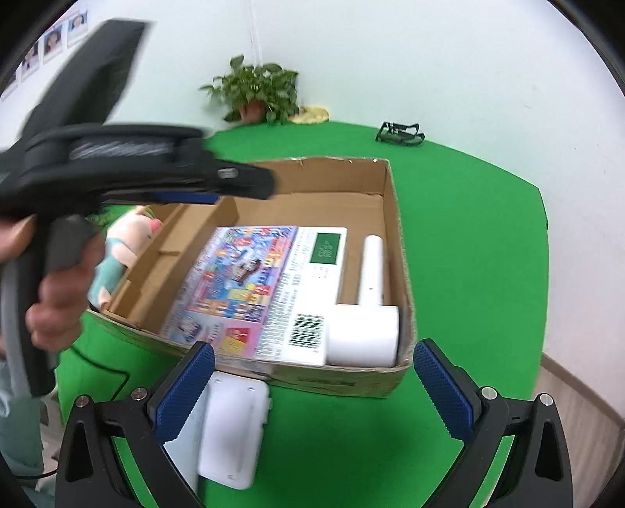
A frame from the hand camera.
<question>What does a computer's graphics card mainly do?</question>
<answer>It processes and renders the images that are shown on the screen.</answer>
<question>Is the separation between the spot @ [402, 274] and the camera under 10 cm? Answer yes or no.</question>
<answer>no</answer>
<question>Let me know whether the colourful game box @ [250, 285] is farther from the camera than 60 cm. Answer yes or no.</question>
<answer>no</answer>
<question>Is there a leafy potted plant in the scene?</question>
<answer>Yes, there is a leafy potted plant near the back of the table.</answer>
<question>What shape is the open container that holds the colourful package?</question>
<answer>It is a rectangular box with an open top.</answer>
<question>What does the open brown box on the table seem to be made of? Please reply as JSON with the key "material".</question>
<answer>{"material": "cardboard"}</answer>
